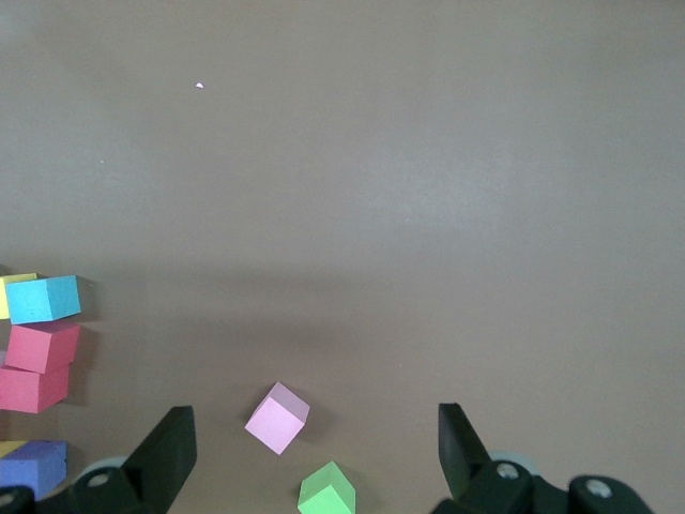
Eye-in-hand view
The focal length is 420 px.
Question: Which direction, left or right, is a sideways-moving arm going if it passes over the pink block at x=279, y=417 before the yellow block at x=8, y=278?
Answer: Left.

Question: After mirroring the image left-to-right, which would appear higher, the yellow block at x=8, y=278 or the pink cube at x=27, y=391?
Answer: The yellow block.

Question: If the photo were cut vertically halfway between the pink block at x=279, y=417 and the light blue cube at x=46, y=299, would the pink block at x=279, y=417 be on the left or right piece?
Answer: Right.

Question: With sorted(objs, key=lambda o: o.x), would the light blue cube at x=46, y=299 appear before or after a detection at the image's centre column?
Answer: Before.

